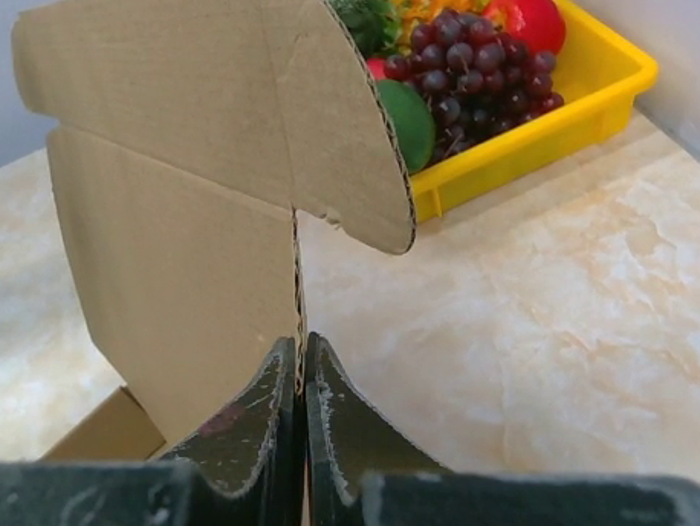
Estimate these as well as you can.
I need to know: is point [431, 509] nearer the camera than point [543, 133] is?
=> Yep.
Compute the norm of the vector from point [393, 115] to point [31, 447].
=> The straight-line distance between point [393, 115] and point [31, 447] is 0.384m.
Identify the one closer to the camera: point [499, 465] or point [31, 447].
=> Of point [499, 465] and point [31, 447], the one in front from the camera's view is point [499, 465].
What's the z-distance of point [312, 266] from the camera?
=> Point [312, 266] appears at a camera distance of 0.512m.
